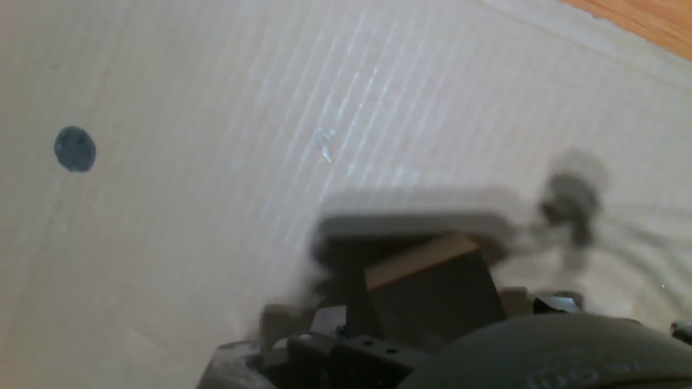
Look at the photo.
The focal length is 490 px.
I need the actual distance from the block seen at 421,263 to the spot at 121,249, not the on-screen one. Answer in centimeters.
15.4

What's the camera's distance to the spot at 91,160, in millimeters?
245

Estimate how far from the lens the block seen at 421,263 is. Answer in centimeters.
19.2

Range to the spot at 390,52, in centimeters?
24.0

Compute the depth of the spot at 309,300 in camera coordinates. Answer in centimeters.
24.9

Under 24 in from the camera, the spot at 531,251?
yes

